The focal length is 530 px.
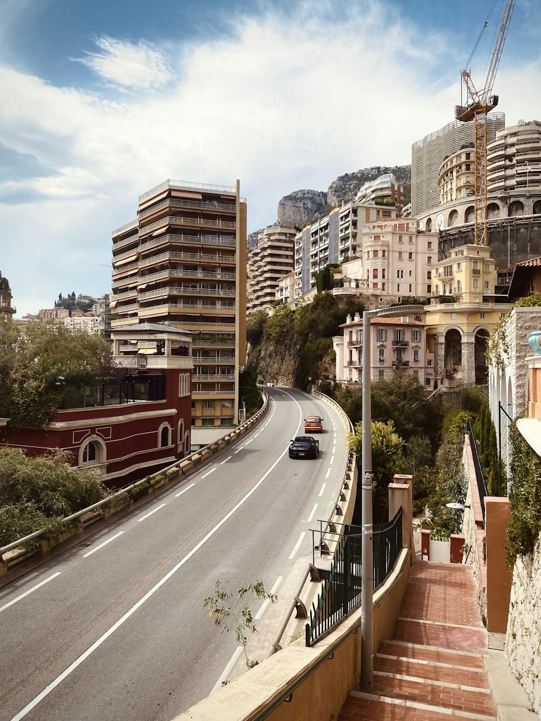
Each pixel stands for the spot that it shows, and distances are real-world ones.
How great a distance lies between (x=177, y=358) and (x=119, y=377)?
4.16 m

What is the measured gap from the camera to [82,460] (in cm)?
2526

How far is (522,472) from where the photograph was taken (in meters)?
8.42

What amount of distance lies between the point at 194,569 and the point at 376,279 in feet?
202

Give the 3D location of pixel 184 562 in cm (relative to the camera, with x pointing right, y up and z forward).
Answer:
(-257, -607, 1584)

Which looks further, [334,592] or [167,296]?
[167,296]

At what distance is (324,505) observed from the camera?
73.1 ft

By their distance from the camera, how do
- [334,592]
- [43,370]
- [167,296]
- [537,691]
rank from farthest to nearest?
1. [167,296]
2. [43,370]
3. [334,592]
4. [537,691]

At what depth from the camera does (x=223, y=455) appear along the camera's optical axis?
32209 millimetres

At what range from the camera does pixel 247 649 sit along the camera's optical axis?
11261 mm

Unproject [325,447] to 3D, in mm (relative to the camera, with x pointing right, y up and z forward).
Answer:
(3599, -5718, 34463)

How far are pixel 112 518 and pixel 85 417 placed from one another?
6906 millimetres

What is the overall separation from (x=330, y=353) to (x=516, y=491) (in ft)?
198

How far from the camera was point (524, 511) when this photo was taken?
7.24 m

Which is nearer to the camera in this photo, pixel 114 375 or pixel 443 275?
pixel 114 375

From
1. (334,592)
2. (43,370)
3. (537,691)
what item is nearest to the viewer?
(537,691)

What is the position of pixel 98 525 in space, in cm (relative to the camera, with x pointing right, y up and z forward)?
(-619, -595, 1902)

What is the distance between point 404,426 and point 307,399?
13105mm

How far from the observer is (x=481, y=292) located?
207ft

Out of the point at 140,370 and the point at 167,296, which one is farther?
the point at 167,296

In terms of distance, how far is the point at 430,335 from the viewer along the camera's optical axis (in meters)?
62.6

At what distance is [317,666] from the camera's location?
5.80 m

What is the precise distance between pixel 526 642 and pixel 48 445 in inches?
861
